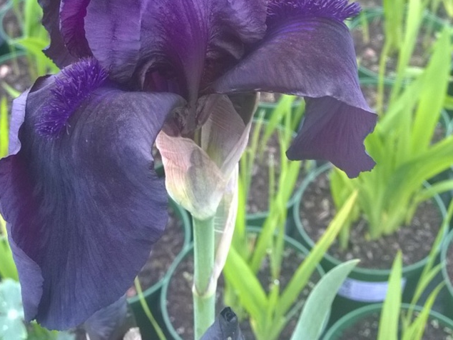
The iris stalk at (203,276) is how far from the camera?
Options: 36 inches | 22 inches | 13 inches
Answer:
13 inches
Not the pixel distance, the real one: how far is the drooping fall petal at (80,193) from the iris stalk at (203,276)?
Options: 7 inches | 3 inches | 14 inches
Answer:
3 inches
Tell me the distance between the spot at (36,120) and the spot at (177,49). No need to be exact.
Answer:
2 inches
